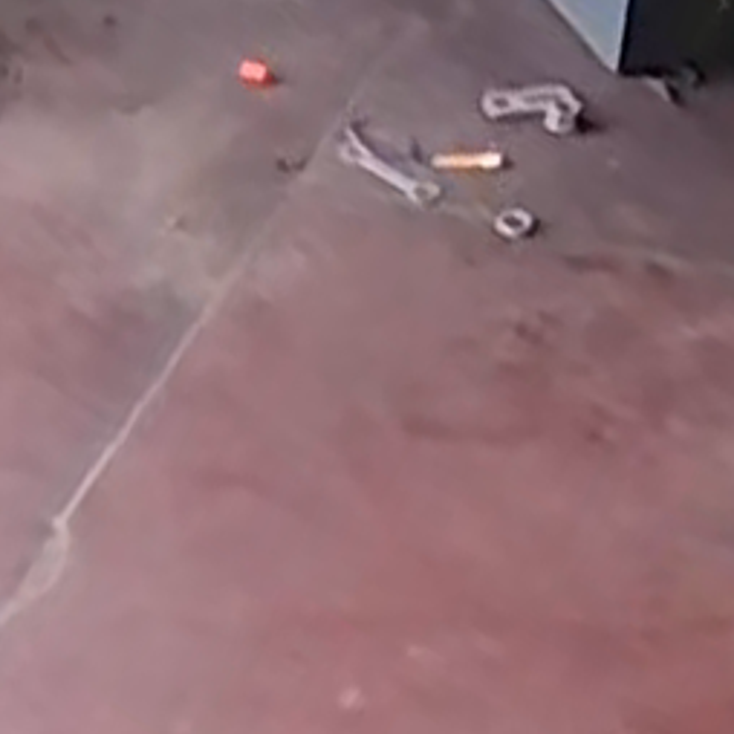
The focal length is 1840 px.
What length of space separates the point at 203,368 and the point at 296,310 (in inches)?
3.02

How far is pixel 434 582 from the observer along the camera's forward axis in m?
0.932

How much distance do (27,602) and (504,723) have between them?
0.243 m

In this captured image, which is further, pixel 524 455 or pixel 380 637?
pixel 524 455

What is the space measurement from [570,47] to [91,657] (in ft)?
2.096

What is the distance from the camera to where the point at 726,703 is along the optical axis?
88.4 cm

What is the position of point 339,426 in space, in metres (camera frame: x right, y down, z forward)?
(-0.015, 0.033, 1.027)

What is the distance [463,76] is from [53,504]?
18.95 inches

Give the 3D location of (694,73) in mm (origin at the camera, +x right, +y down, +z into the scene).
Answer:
(221, -198, 1284)

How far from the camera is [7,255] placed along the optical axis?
3.719 ft

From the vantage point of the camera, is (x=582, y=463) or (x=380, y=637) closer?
(x=380, y=637)

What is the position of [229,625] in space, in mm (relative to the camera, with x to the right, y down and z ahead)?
(-68, 128, 905)

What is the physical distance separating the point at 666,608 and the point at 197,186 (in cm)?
43.5

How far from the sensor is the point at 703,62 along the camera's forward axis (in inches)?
50.74

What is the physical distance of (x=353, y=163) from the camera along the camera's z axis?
47.84 inches

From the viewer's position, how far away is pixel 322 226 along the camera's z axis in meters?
1.165

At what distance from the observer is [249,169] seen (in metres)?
1.208

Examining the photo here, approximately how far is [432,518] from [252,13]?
520mm

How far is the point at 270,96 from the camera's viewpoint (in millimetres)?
1263

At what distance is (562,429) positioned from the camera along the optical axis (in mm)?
1019
